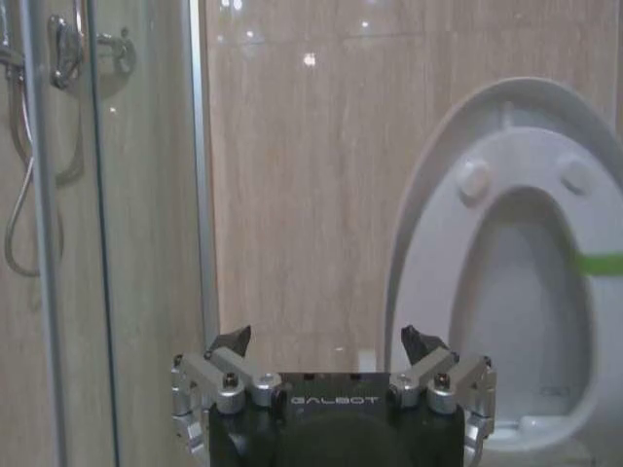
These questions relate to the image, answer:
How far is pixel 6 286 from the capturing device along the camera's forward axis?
34.83 inches

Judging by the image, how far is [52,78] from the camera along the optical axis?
0.43 metres

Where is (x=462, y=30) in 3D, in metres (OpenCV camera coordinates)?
(0.386, -0.407, 0.820)

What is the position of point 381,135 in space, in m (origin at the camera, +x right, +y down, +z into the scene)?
(0.176, -0.205, 0.842)

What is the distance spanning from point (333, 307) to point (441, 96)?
0.51 metres

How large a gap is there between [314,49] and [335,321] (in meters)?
0.56

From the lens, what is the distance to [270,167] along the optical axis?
86.4 centimetres

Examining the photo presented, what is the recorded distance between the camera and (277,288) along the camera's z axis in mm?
879

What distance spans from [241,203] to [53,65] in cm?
48.0

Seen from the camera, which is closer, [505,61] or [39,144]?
[39,144]

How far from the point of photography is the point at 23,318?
885mm

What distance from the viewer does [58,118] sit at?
443 mm

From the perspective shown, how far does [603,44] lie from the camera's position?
808 mm

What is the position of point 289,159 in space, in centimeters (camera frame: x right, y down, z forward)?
(-6.9, -16.1, 85.9)

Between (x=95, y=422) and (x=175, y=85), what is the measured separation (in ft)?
1.87

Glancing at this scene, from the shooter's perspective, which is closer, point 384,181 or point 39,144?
point 39,144

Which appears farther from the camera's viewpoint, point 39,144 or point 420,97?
point 420,97

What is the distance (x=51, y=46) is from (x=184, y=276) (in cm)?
46.9

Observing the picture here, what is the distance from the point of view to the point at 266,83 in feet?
2.82

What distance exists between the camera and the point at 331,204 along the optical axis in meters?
0.86

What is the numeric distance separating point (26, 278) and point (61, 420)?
0.63 m
